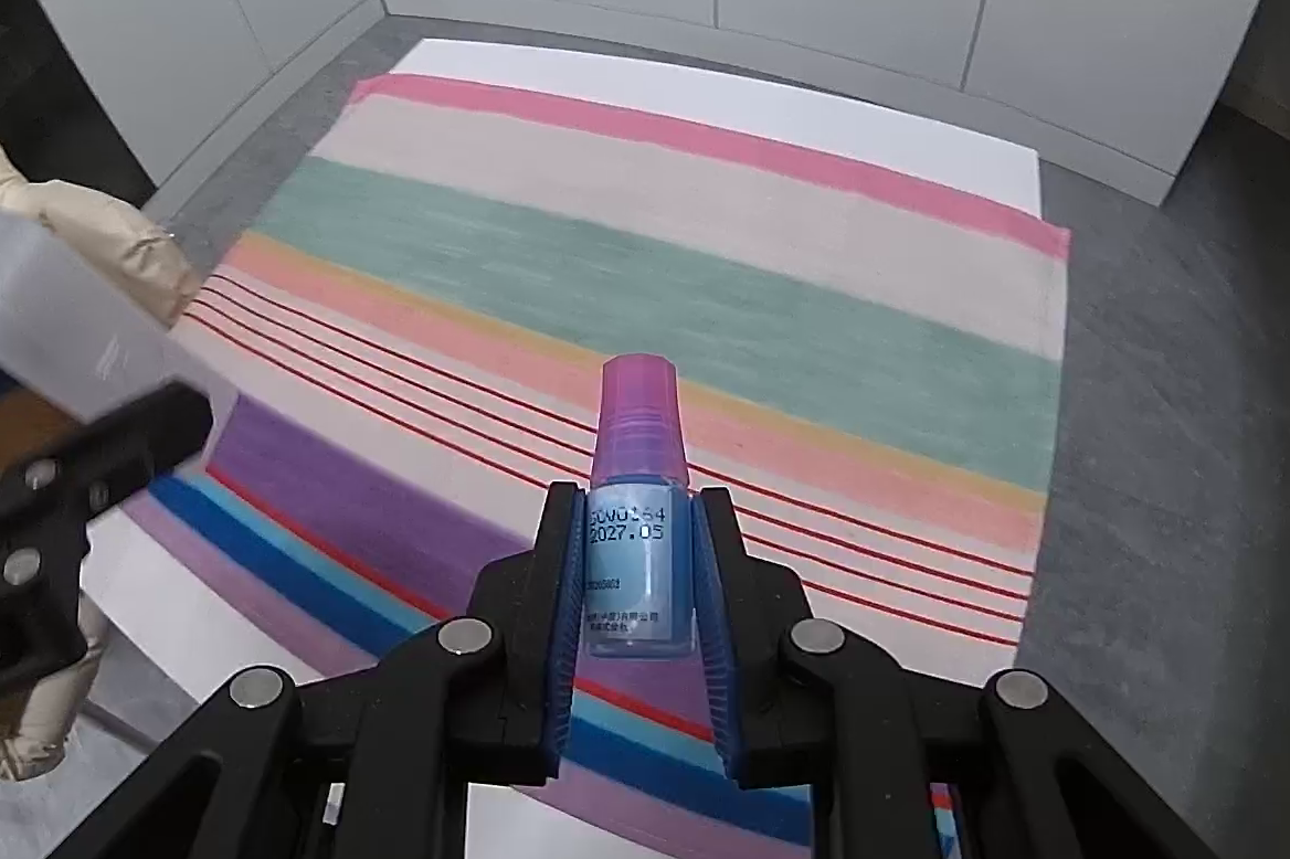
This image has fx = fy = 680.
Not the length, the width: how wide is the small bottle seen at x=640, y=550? 17 mm
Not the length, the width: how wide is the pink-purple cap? 15 mm
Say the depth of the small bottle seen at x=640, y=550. 104 mm
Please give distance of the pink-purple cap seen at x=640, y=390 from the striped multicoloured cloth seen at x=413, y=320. 299 mm
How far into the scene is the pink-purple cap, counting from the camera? 128 mm
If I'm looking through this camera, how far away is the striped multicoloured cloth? 396 mm
